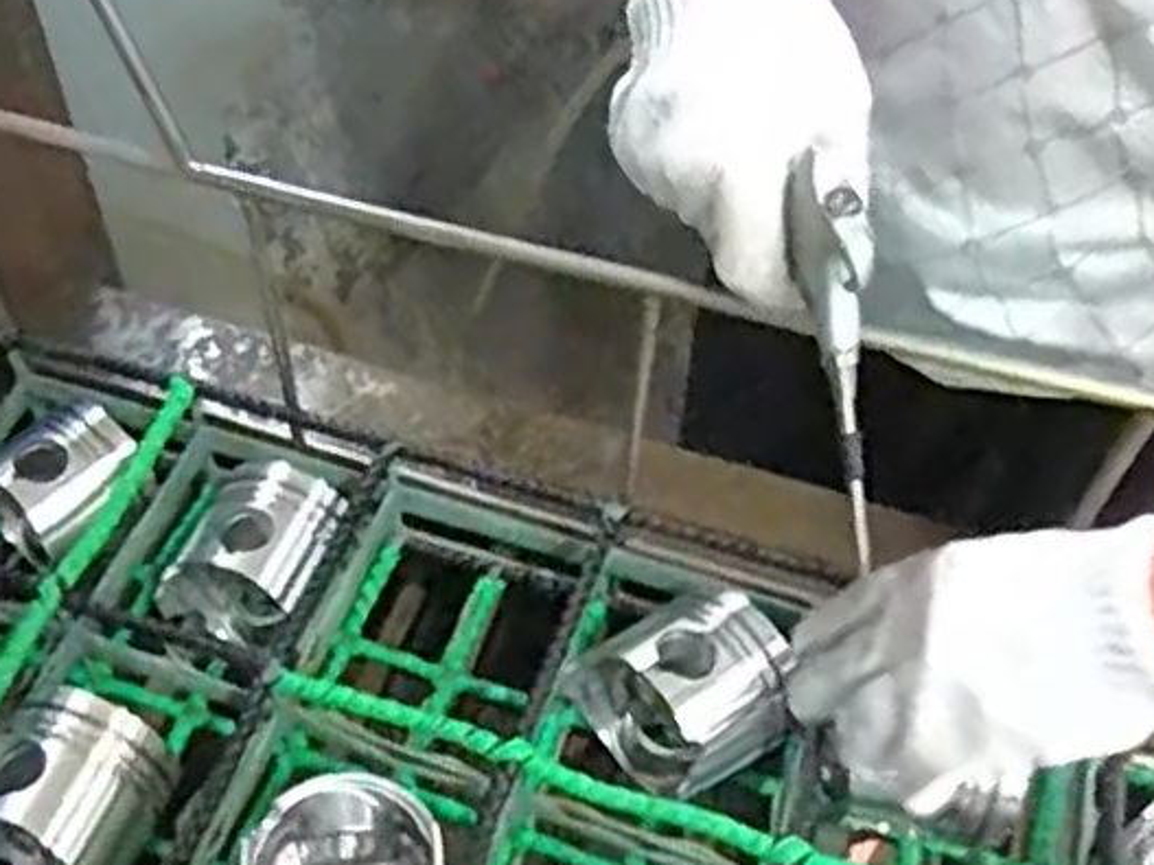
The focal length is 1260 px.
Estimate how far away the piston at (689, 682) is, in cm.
66.2
